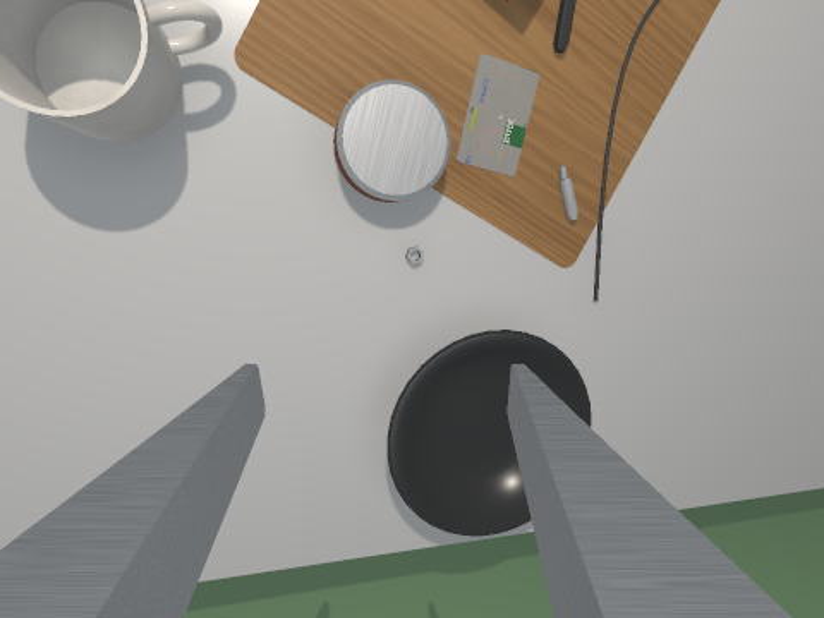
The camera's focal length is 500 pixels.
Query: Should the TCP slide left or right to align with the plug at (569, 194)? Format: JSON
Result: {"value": "right"}
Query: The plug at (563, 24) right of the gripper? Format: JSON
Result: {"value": true}
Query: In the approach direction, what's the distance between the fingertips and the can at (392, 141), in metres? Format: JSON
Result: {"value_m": 0.261}
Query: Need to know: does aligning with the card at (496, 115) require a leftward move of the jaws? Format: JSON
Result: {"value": false}
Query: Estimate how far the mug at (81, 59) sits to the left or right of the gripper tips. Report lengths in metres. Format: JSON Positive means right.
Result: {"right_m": -0.218}
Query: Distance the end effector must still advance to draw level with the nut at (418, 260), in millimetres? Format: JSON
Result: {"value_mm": 271}
